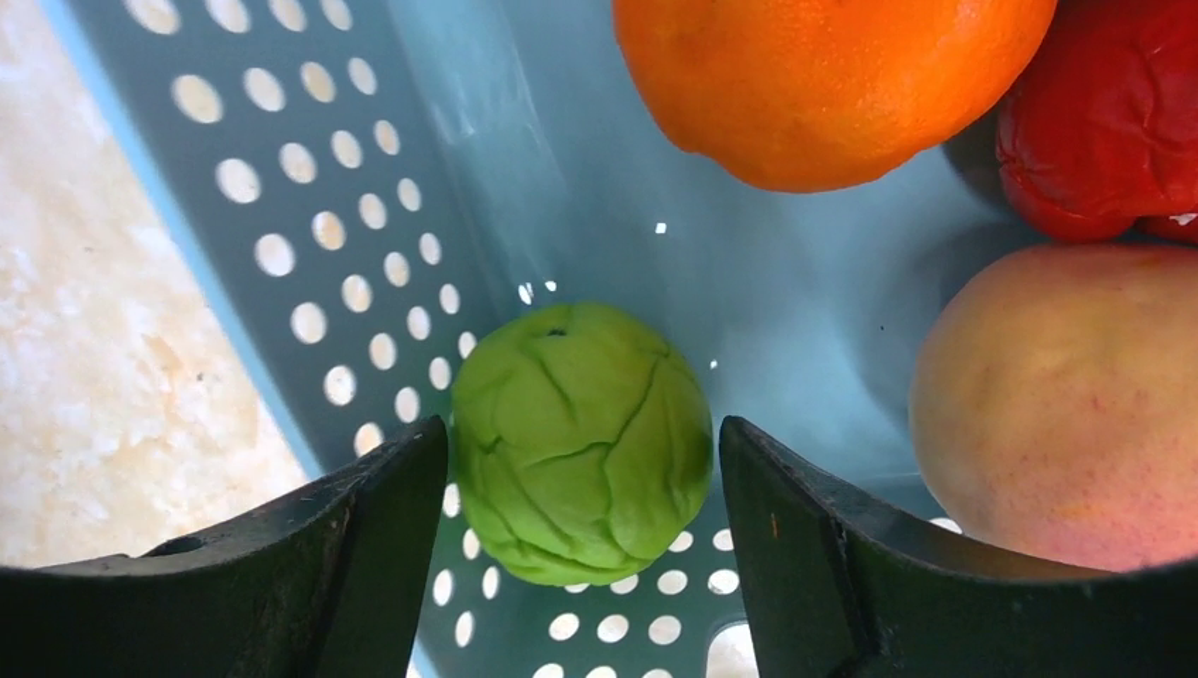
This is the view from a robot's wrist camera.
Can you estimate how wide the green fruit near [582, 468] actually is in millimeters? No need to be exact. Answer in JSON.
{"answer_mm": 60}
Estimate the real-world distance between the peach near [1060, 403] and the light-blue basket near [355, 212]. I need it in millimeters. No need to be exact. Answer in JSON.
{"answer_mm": 144}
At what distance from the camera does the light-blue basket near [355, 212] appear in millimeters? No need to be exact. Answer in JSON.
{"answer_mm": 136}
